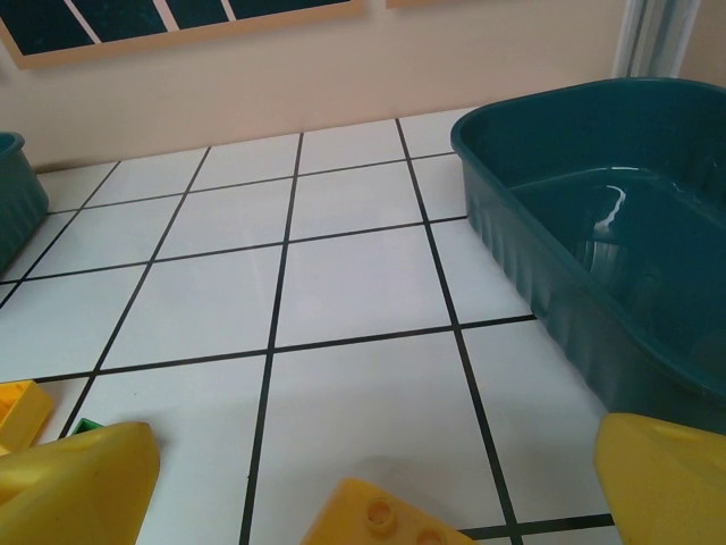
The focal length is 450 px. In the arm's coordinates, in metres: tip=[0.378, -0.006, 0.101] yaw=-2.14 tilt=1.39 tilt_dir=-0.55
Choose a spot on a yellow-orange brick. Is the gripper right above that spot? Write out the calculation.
Yellow-orange brick: at (386, 517)
Where the gripper would land: below the image
Gap right in the image ≈ -0.003 m
Gap up in the image ≈ 0.009 m
Image right, in the arm's axes = (cos(yaw), sin(yaw)) = (cos(-2.14), sin(-2.14)) = (-0.539, -0.842)
Image up, in the arm's axes = (-sin(yaw), cos(yaw)) = (0.842, -0.539)
Move = gap right × image right + gap up × image up = -0.003 × (-0.539, -0.842) + 0.009 × (0.842, -0.539) = (0.009, -0.002) m
New position = tip + move = (0.378, -0.006) + (0.009, -0.002) = (0.387, -0.008) m
Length of the move = √(0.009² + (-0.002)²) = 0.009 m
Lined up (within 0.02 m)? 0.009 < 0.02, so yes
